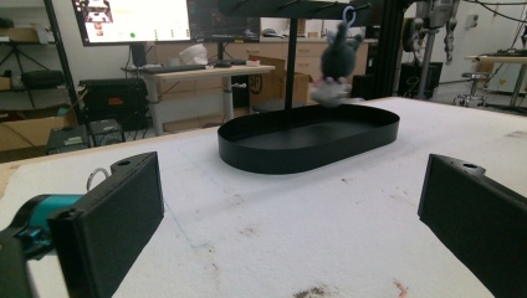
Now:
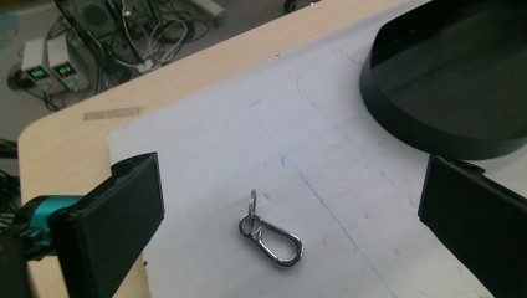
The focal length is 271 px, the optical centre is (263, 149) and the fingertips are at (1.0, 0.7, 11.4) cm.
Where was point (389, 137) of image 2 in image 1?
[227, 166]
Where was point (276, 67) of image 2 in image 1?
[170, 141]
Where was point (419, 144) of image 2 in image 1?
[244, 167]
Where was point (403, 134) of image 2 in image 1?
[233, 160]
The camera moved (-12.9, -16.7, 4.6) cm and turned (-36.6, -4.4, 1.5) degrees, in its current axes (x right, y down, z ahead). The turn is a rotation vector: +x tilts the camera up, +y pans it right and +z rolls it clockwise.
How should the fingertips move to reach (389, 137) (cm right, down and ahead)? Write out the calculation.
In image 1: (227, 166)
Lens distortion: small
Without the rotation = (227, 166) rotated by (36.6, 4.4, -1.5) degrees = (242, -26)
Shift in y = -26 − 137 = -163 px
Pixels from centre = -26 − 149 = -175 px
Depth = (focal length × move down − pixels from centre × move ahead) ÷ shift = (271 × (-16.7) − (-175) × 4.6) ÷ (-163) = (-4525.7 − (-805)) ÷ (-163) = -3720.7 ÷ (-163) = 22.8 cm
Right of the camera = (x − centre x) × depth ÷ focal length = (389 − 263) × 22.8 ÷ 271 = 10.6 cm
Down from the camera = (y − centre y) × depth ÷ focal length = (137 − 149) × 22.8 ÷ 271 = -1.0 cm
From the fingertips = (right, down, depth) − fingertips = (10.6, -1.0, 22.8) − (1.0, 0.7, 11.4) = (9.6, -1.7, 11.4) cm
Between the fingers? no
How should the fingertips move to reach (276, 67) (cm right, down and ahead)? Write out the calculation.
In image 1: (170, 141)
Lens distortion: small
Without the rotation = (170, 141) rotated by (36.6, 4.4, -1.5) degrees = (169, -58)
Shift in y = -58 − 67 = -125 px
Pixels from centre = -58 − 149 = -207 px
Depth = (focal length × move down − pixels from centre × move ahead) ÷ shift = (271 × (-16.7) − (-207) × 4.6) ÷ (-125) = (-4525.7 − (-952.2)) ÷ (-125) = -3573.5 ÷ (-125) = 28.6 cm
Right of the camera = (x − centre x) × depth ÷ focal length = (276 − 263) × 28.6 ÷ 271 = 1.4 cm
Down from the camera = (y − centre y) × depth ÷ focal length = (67 − 149) × 28.6 ÷ 271 = -8.7 cm
From the fingertips = (right, down, depth) − fingertips = (1.4, -8.7, 28.6) − (1.0, 0.7, 11.4) = (0.4, -9.4, 17.2) cm
Between the fingers? no
